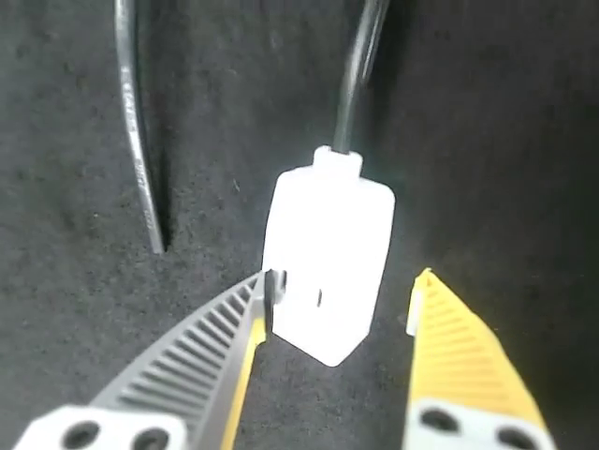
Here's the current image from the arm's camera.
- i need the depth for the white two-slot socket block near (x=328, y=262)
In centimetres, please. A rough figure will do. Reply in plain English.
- The white two-slot socket block near (x=328, y=262) has a depth from the camera of 11 centimetres.
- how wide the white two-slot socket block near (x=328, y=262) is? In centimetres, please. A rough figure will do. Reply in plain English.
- To fit around the white two-slot socket block near (x=328, y=262), the fingers should spread 3 centimetres.
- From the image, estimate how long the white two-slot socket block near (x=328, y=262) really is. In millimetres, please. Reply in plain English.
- Taking its longest dimension, the white two-slot socket block near (x=328, y=262) measures about 53 millimetres.
